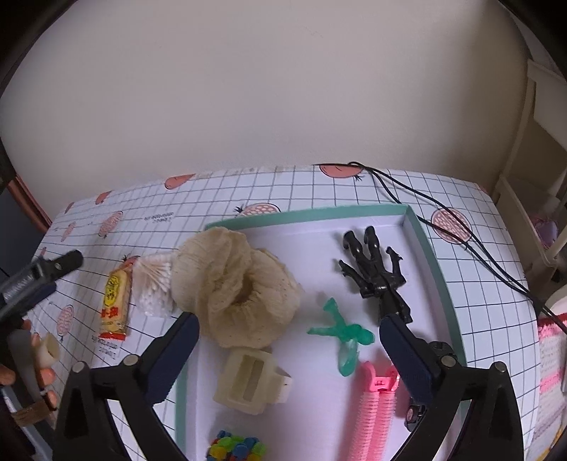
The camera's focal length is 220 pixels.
<question>What's the distance from my viewpoint to the spot at pixel (x=101, y=269) in millimetres?</question>
<answer>approx. 261 millimeters</answer>
<question>What's the distance from my viewpoint to the spot at pixel (x=208, y=422) in millimetres?</question>
<answer>approx. 135 millimeters</answer>
<question>What's the distance from my viewpoint to the spot at pixel (x=318, y=106) in millimetres?</question>
<answer>approx. 278 millimeters</answer>
